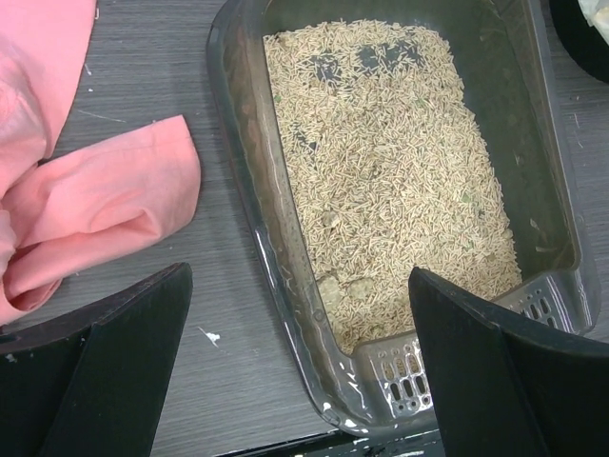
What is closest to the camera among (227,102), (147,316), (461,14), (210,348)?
(147,316)

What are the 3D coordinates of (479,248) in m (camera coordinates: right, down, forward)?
(0.164, 0.017, 0.350)

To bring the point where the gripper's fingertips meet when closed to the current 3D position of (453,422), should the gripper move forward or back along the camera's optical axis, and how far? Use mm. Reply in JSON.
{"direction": "back", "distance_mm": 44}

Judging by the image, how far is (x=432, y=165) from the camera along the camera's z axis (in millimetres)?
345

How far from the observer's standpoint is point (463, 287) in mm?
347

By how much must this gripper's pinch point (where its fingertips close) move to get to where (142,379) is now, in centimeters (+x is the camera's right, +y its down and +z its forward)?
(-4.4, 2.5, -4.5)

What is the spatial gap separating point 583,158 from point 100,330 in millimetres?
474

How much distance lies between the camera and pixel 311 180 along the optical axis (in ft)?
1.058

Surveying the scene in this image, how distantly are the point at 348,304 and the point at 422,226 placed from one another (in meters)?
0.098

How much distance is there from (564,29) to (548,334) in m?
0.445

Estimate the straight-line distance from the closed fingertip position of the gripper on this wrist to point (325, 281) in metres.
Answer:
0.147

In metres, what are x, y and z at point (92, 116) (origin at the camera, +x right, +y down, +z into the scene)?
(-0.173, -0.093, 0.302)

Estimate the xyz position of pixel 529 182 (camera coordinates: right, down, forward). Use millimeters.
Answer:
(206, -44, 338)

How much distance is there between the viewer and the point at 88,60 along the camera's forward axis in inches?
11.95

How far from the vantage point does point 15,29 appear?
29.0 centimetres

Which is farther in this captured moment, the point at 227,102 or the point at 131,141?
the point at 131,141

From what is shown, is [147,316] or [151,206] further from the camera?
[151,206]

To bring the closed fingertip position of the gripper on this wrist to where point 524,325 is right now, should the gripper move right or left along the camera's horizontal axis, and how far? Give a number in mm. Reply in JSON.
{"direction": "right", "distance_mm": 54}

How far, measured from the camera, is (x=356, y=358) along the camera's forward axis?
0.254m

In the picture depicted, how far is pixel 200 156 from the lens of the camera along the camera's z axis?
31.8 cm

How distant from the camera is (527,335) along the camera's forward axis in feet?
0.261

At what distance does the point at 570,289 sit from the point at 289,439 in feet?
0.860

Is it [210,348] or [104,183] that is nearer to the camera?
[104,183]

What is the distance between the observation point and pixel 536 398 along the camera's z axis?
0.226ft

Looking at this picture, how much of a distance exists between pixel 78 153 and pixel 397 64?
0.289 m

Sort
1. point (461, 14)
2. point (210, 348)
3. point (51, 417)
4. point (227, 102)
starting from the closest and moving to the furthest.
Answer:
point (51, 417) < point (227, 102) < point (210, 348) < point (461, 14)

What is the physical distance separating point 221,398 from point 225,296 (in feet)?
0.280
